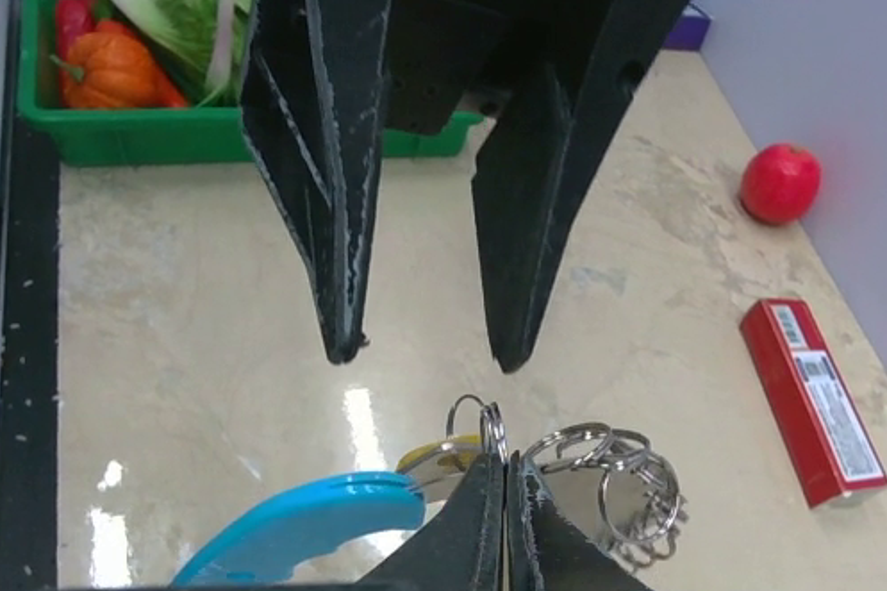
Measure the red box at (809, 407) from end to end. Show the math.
Actual size ≈ 18.9 cm
Edge pixels: (760, 301), (852, 500)
Size in the image = √((852 − 760)² + (500 − 301)²) = 219 px
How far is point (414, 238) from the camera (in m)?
0.621
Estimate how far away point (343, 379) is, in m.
0.536
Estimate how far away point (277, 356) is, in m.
0.532
